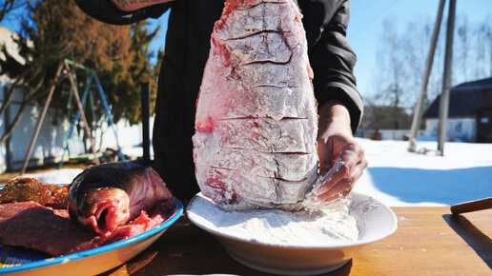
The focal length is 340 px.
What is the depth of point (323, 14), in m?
0.753
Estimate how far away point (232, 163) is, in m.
0.522
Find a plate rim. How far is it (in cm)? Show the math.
Pixel: (300, 246)
Opposite edges: (188, 218), (394, 231)
Size in the image = √((394 - 188)² + (231 - 218)²) = 206 px
Physical size ≈ 24.7 cm
Distance from the camera = focal length · physical size / size in the image = 340 · 24.7 / 206 = 40.8 cm
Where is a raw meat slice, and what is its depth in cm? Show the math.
Pixel: (257, 134)
Opposite edges: (196, 133), (311, 135)
Size in the image = √((311 - 196)² + (135 - 133)²) = 115 px
Physical size ≈ 17.3 cm
Distance from the camera = focal length · physical size / size in the image = 340 · 17.3 / 115 = 51.1 cm
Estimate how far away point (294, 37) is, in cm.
51.6
